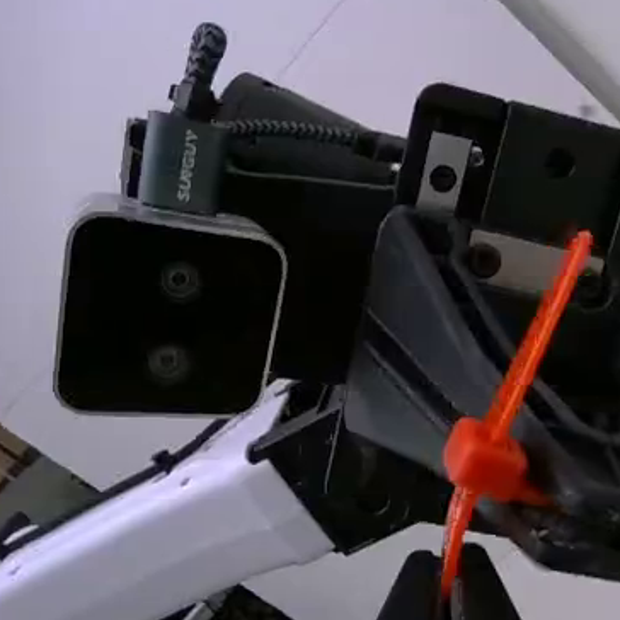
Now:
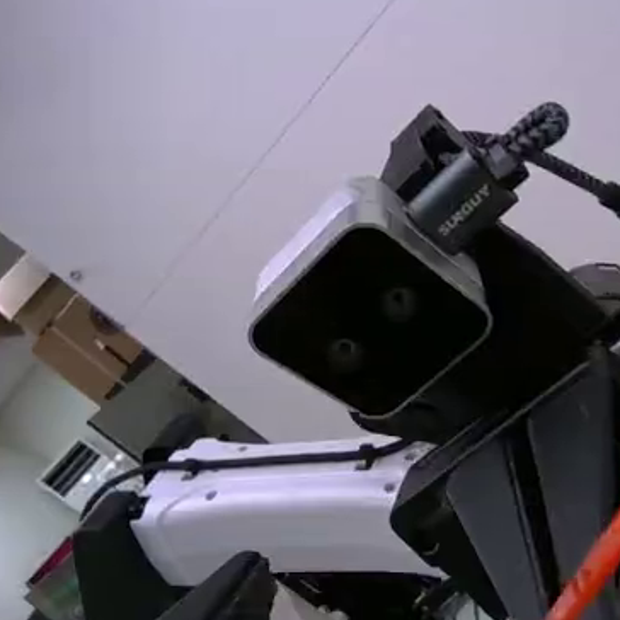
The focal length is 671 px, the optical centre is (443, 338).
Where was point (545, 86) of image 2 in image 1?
hidden
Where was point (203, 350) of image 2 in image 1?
[90, 440]
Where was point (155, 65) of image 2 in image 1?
[30, 141]
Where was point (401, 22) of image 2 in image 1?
hidden
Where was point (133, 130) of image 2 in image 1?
[6, 208]
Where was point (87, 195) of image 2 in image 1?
out of view
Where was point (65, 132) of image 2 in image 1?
out of view
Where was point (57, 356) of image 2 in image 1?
out of view
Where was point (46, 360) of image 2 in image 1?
out of view
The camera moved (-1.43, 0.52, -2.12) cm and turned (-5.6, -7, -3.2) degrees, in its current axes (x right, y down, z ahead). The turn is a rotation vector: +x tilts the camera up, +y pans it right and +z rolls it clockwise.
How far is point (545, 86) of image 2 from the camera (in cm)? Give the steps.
Same point in image 1: hidden, so can't triangulate
Estimated depth ≈ 80.0 cm
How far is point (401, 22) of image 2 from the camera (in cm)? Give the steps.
Same point in image 1: hidden, so can't triangulate
Estimated depth ≈ 77.3 cm
